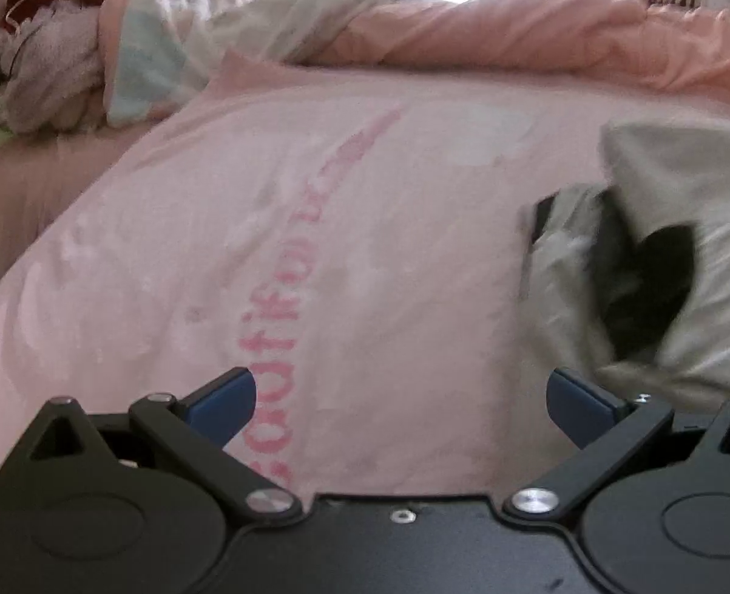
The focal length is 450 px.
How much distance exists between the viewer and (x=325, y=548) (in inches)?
2.17

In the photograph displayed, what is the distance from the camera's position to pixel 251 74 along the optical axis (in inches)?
24.59

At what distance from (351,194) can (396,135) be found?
0.13 meters

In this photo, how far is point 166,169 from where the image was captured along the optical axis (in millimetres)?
452

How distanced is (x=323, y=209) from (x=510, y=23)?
0.55 meters

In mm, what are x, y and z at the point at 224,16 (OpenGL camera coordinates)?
(-258, 485, -669)

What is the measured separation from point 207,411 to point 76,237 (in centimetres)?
37.0

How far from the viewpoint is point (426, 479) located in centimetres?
20.6

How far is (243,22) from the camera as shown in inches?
26.11

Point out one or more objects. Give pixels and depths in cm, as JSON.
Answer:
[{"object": "white-and-mint quilt", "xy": [181, 29], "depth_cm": 62.6}]

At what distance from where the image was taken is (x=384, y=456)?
21.8 cm

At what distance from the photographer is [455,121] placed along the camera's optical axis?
0.50 meters

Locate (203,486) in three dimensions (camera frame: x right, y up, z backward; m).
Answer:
(-0.028, -0.032, -0.070)

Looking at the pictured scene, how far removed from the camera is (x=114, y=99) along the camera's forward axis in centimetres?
59.4

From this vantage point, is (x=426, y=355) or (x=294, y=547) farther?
(x=426, y=355)

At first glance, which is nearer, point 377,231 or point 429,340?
point 429,340

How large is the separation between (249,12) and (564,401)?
0.80 meters

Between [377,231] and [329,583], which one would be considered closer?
[329,583]
